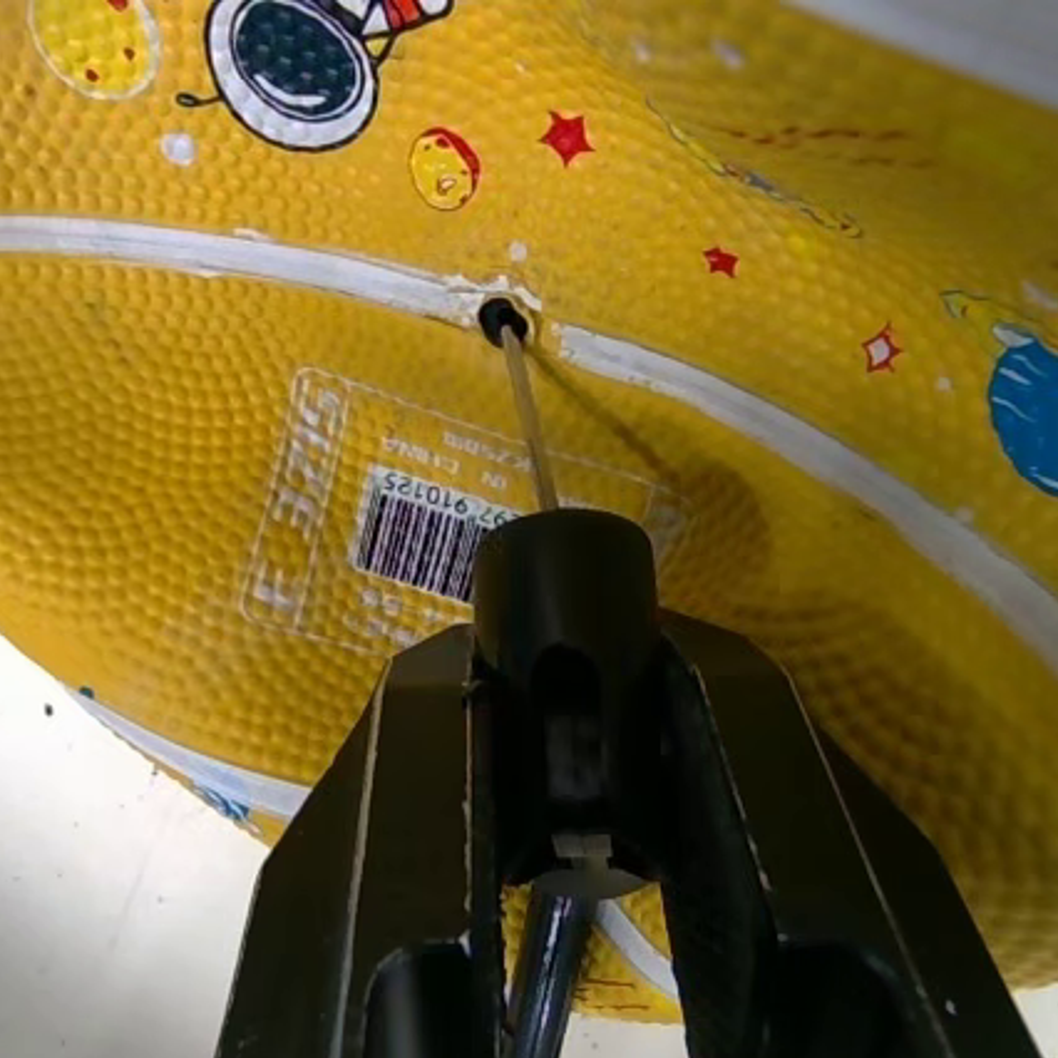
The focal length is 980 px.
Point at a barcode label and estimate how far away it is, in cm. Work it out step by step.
Pixel: (420, 532)
Endpoints: (414, 585), (444, 488)
Size in the image = √((444 - 414)² + (585 - 488)²) = 102 px
Actual size ≈ 1.2 cm
Depth = focal length · actual size / size in the image = 980 · 1.2 / 102 = 11.5 cm
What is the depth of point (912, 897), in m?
0.063
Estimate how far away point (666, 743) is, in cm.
8.3
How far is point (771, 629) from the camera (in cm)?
10.0
